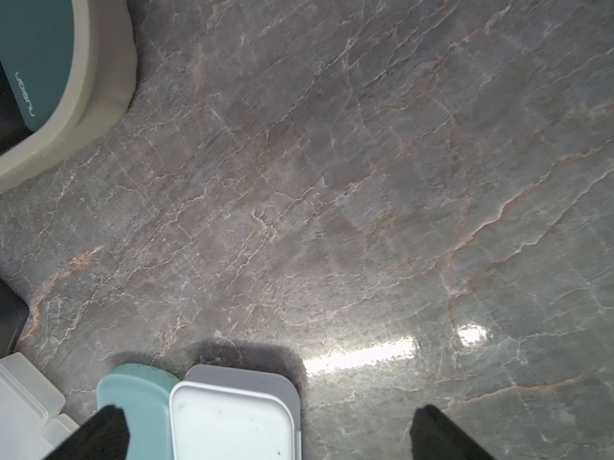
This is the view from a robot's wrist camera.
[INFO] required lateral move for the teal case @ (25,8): left
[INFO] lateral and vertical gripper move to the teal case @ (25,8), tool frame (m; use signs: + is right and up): -0.145, 0.126
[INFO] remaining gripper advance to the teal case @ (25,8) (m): 0.162
